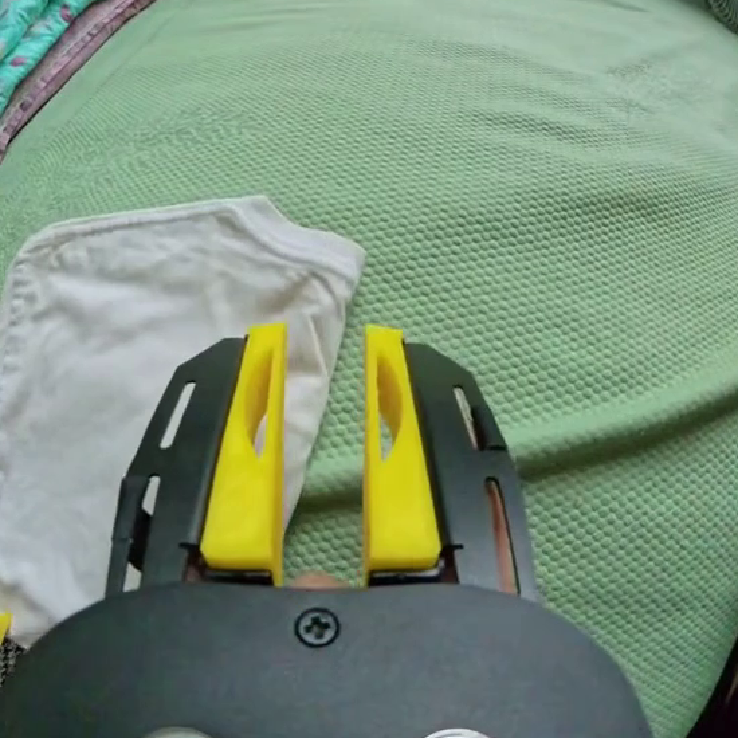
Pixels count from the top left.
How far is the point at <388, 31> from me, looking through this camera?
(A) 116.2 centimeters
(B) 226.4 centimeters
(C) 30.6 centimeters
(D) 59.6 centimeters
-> C
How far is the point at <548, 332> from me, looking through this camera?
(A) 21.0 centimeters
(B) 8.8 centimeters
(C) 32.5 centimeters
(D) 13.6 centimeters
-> A
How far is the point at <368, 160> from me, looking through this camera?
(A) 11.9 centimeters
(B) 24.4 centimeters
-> B
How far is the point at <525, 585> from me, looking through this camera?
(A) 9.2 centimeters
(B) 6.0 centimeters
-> B
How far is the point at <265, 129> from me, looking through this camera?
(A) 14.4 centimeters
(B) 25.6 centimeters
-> B
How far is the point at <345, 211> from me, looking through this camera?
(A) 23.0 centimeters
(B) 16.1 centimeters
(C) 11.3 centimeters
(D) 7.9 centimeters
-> A
